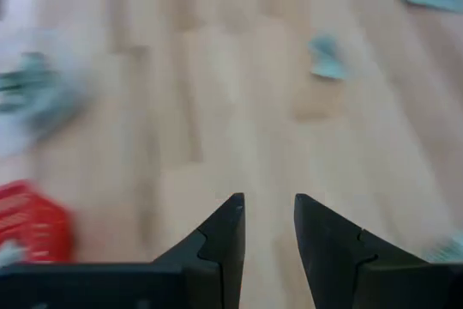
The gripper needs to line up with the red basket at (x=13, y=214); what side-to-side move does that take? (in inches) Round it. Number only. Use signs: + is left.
+8
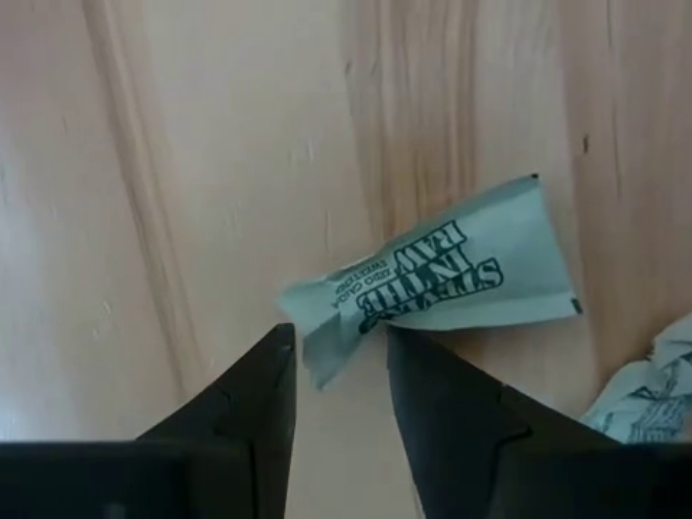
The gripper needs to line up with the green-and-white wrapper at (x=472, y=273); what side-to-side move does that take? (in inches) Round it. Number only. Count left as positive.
-1
